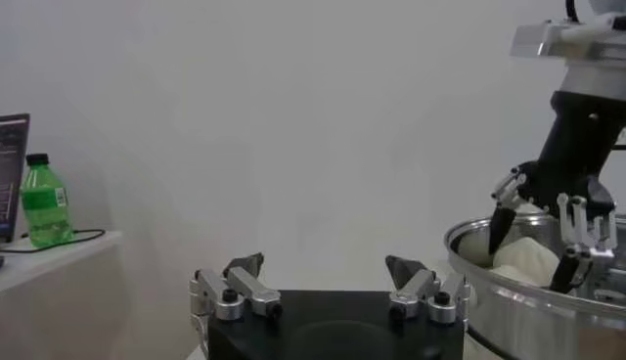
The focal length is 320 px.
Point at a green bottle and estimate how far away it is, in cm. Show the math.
Pixel: (44, 202)
Endpoints: (34, 154), (54, 244)
Span in the image = √((54 − 34)² + (244 − 154)²) = 92 px
True span ≈ 16.6 cm
Distance = focal length × true span ÷ span in the image = 320 × 16.6 ÷ 92 = 57.7 cm
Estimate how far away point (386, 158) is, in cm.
63.7
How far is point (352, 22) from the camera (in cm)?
60.8
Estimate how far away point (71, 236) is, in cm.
60.8
